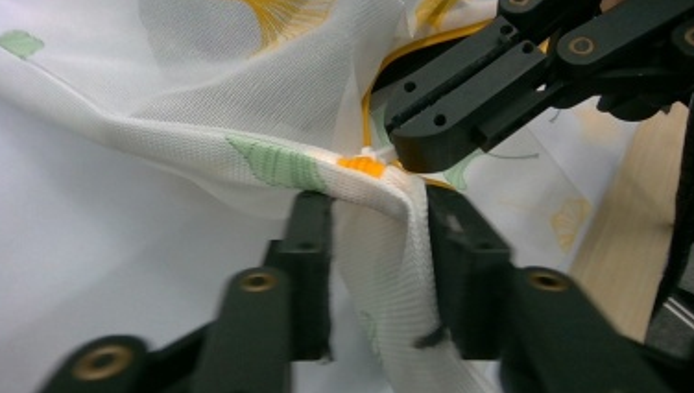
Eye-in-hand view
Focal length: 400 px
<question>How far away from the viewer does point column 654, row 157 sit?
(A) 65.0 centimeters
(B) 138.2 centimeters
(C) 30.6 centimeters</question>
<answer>(C) 30.6 centimeters</answer>
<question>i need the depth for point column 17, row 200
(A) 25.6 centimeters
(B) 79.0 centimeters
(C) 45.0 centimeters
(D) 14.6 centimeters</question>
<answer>(D) 14.6 centimeters</answer>
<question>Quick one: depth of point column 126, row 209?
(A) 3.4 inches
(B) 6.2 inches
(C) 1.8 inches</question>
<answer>(B) 6.2 inches</answer>
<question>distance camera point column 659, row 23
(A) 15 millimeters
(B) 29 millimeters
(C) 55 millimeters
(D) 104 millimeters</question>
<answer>(D) 104 millimeters</answer>
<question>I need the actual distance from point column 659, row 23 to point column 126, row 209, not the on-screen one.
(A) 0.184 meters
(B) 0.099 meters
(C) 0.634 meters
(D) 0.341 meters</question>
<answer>(A) 0.184 meters</answer>
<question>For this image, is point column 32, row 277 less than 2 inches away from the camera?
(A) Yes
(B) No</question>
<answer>(B) No</answer>
